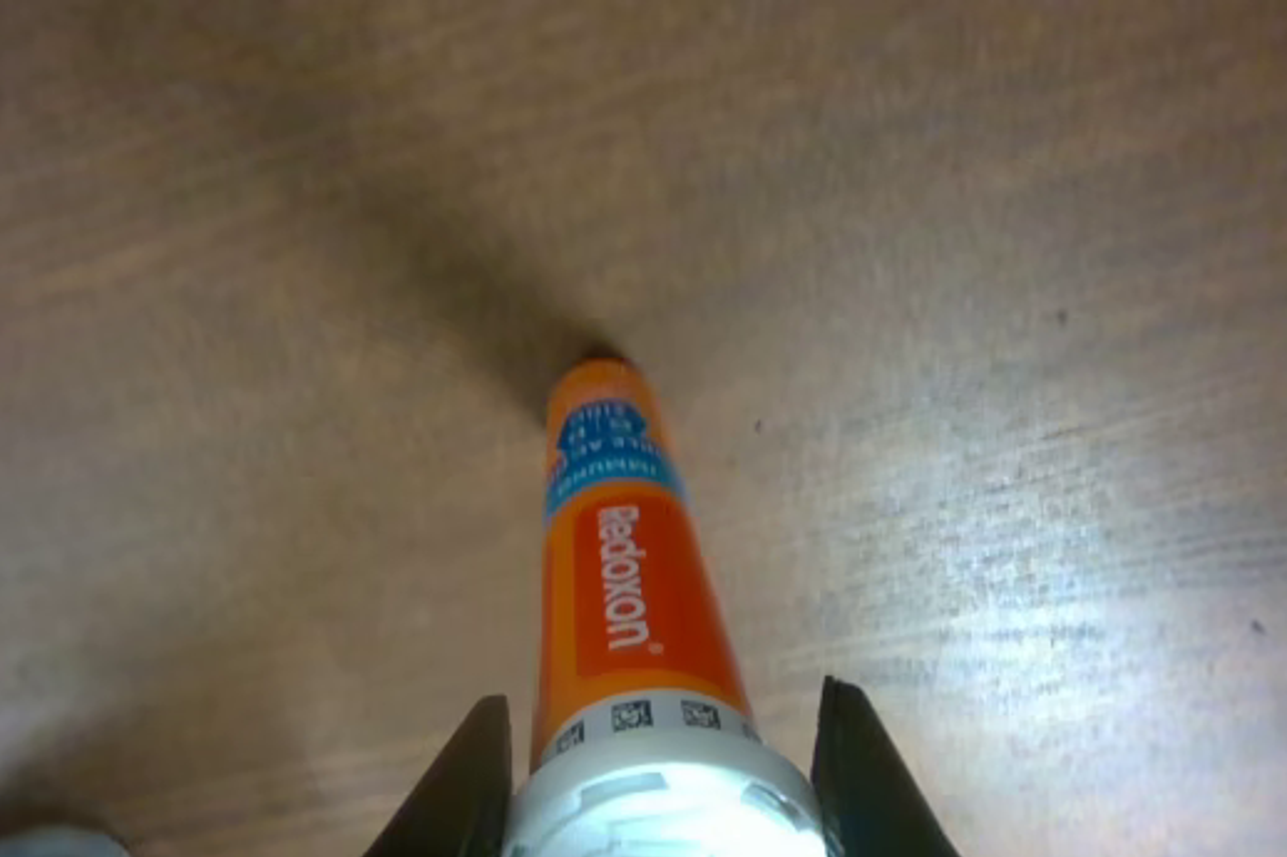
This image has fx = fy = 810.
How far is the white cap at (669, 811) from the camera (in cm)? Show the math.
Actual size ≈ 2.7 cm
Edge pixels: (513, 811), (816, 811)
Size in the image = 816 - 513 = 303 px
Depth = focal length · actual size / size in the image = 810 · 2.7 / 303 = 7.2 cm
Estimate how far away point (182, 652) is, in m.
0.225
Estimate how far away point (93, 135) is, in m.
0.175
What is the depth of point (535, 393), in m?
0.200
